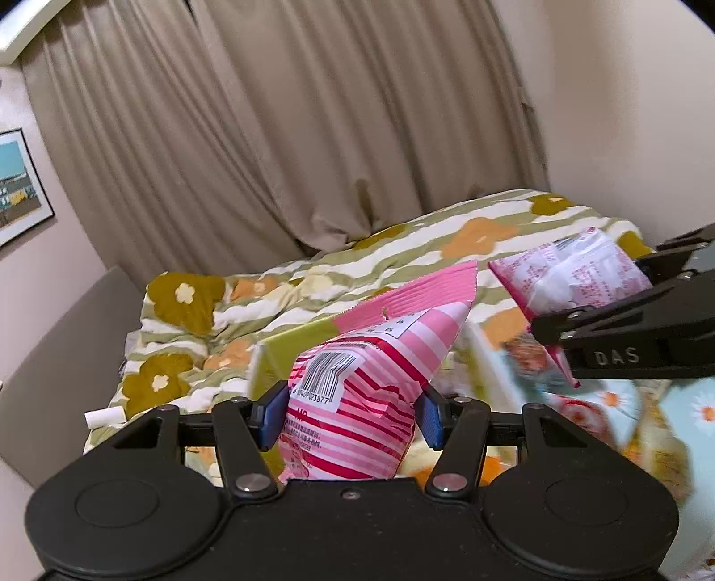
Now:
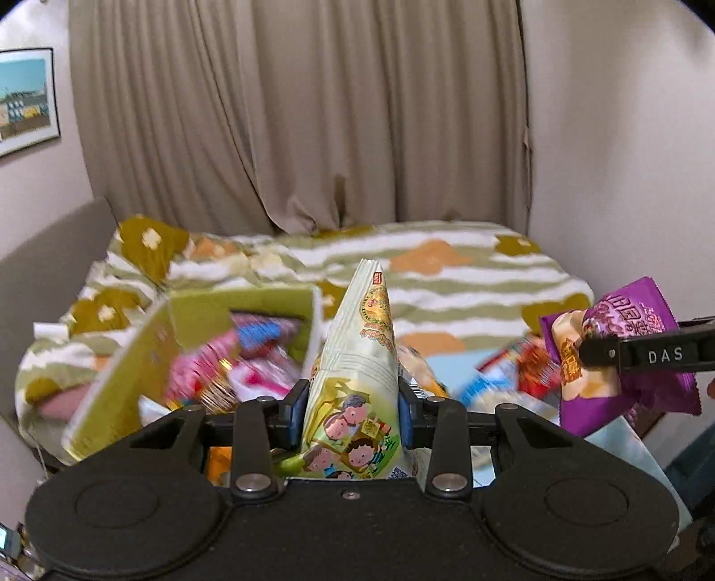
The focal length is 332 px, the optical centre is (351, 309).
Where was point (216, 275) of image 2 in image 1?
[268, 312]
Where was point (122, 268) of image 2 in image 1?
[162, 332]
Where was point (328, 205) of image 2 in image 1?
[354, 213]
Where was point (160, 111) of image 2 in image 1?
[154, 163]
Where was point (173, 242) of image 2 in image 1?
[209, 290]
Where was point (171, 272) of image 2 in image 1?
[216, 322]
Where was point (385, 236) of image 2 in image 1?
[426, 227]
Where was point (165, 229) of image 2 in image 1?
[196, 280]
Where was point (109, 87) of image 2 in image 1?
[92, 154]
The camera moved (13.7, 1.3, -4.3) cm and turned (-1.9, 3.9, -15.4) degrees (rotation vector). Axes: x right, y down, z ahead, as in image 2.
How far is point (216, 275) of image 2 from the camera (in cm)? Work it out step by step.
Same point in image 1: (268, 312)
Lens distortion: too large to triangulate
Estimated depth ≈ 112.9 cm
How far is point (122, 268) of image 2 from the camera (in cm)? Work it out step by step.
Same point in image 1: (162, 332)
Lens distortion: too large to triangulate
Estimated depth ≈ 108.4 cm
